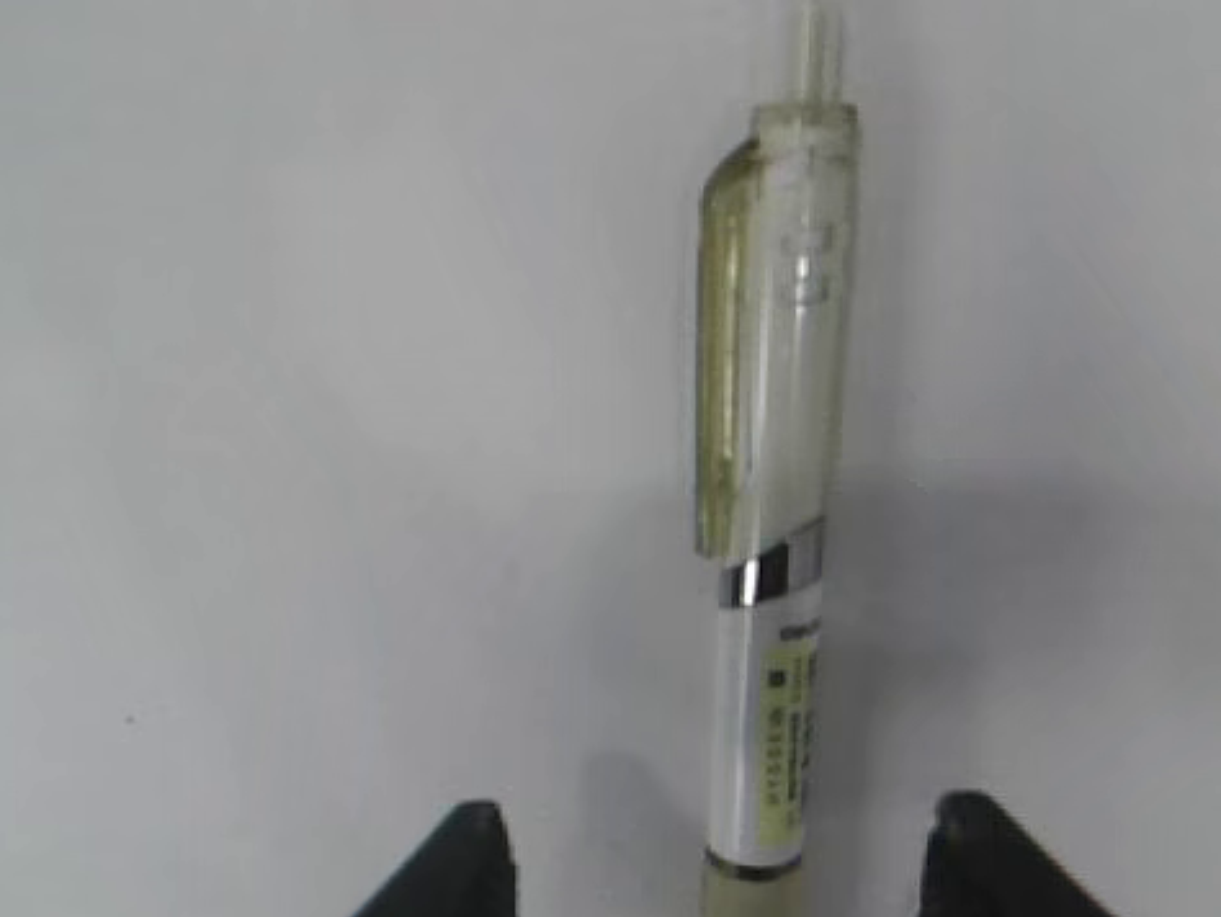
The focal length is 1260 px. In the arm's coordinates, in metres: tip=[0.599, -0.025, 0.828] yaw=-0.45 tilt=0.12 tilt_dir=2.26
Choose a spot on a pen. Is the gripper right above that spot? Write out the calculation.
Pen: pixel (779, 204)
Spot straight below the gripper: (730, 711)
Error right in the image ~ 0.004 m
Error up in the image ~ 0.055 m
Image right, in the arm's axes = (cos(yaw), sin(yaw)) = (cos(-0.45), sin(-0.45)) = (0.900, -0.435)
Image up, in the arm's axes = (-sin(yaw), cos(yaw)) = (0.435, 0.900)
Move = error right * image right + error up * image up = 0.004 * (0.900, -0.435) + 0.055 * (0.435, 0.900) = (0.028, 0.048) m
Goal = tip + move = (0.599, -0.025) + (0.028, 0.048) = (0.627, 0.023) m
Length of the move = sqrt(0.028**2 + 0.048**2) = 0.056 m
Lined up (within 0.02 m)? 0.056 >= 0.02, so no
